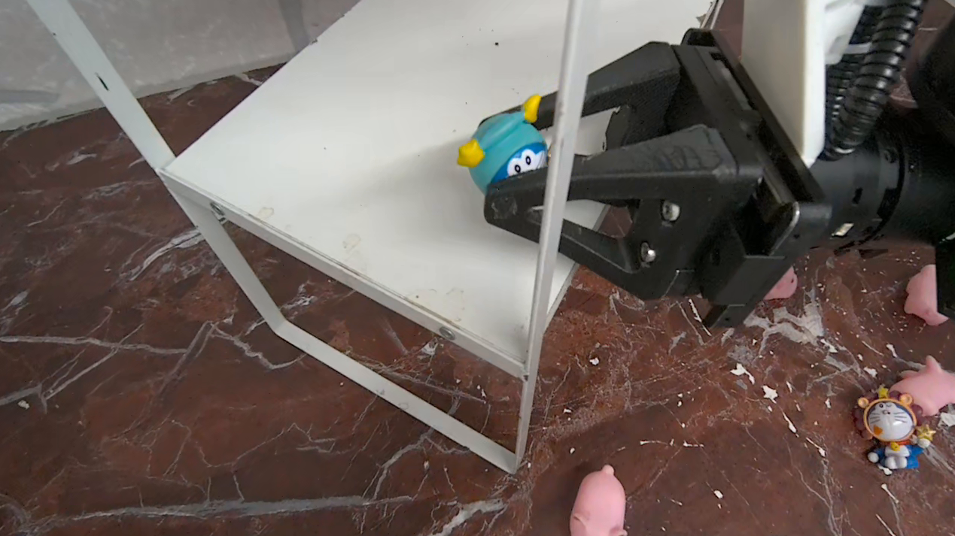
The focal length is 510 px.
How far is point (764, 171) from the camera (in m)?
0.169
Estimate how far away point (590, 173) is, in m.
0.166
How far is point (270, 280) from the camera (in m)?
0.407
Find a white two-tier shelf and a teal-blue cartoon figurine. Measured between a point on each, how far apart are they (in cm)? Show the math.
White two-tier shelf: at (355, 144), depth ≈ 25.8 cm
Teal-blue cartoon figurine: at (497, 152), depth ≈ 17.5 cm
Difference in the image plane ≈ 7.8 cm
Depth difference = 25.8 − 17.5 = 8.3 cm
Distance = √(difference in the image plane² + depth difference²) = √(7.8² + 8.3²) = 11.4 cm
